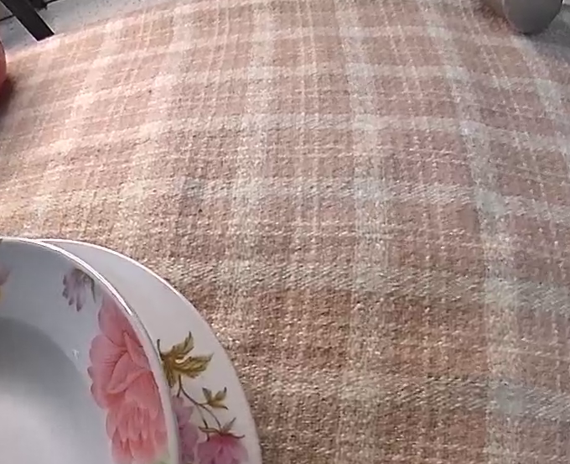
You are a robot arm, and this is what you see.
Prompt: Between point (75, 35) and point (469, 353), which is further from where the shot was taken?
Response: I think point (75, 35).

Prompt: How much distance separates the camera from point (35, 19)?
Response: Maybe 37.5 cm.

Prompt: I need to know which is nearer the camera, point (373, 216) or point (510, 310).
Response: Point (510, 310), it seems.

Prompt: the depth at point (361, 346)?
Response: Its depth is about 17.0 cm.

